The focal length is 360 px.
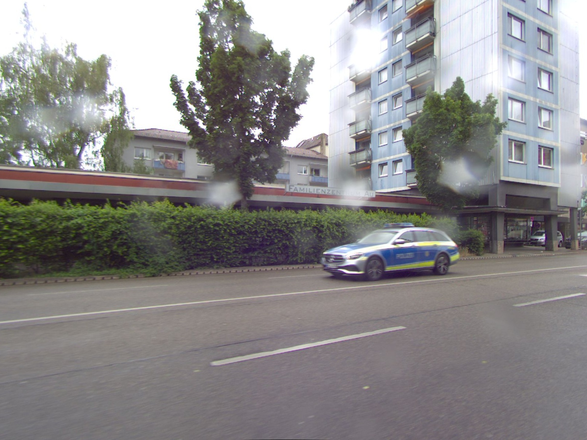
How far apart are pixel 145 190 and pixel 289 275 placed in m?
7.59

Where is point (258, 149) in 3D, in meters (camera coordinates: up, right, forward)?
(3.16, -1.65, 16.76)

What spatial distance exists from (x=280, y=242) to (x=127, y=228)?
594 cm

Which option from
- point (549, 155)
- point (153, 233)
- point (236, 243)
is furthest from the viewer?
point (549, 155)

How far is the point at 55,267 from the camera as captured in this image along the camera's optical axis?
11658mm

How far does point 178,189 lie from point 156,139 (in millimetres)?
32643

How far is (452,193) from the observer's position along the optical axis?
2201 cm

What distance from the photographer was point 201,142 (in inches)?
612

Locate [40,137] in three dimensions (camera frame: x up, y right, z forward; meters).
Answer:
(6.04, -19.32, 27.37)

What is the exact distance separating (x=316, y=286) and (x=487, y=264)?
31.6 feet

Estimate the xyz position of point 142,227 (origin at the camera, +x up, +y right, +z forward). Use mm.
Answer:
(-246, -5178, 12336)

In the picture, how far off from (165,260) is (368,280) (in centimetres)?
720

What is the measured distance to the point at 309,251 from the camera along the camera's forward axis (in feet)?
54.9

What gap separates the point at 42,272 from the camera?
10.9 metres

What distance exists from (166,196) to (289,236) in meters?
5.82

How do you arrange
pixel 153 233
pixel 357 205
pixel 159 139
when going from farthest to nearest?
pixel 159 139 → pixel 357 205 → pixel 153 233

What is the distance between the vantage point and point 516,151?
25.9m

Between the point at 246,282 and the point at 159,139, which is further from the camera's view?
the point at 159,139

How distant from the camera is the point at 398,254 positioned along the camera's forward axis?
1079 centimetres

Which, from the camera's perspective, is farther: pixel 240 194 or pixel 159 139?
pixel 159 139

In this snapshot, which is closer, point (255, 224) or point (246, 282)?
point (246, 282)

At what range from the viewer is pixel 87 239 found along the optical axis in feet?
38.4

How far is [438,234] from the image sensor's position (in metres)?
11.8
